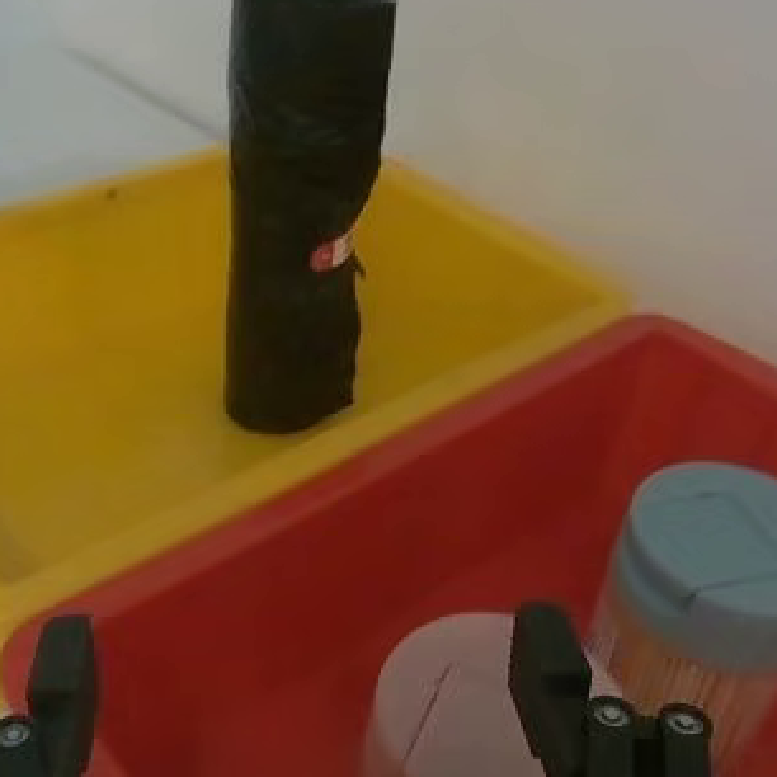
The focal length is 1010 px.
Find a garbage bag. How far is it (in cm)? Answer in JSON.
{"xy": [311, 39], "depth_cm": 27.9}
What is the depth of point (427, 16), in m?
0.44
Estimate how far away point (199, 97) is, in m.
0.60
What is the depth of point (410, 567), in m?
0.30
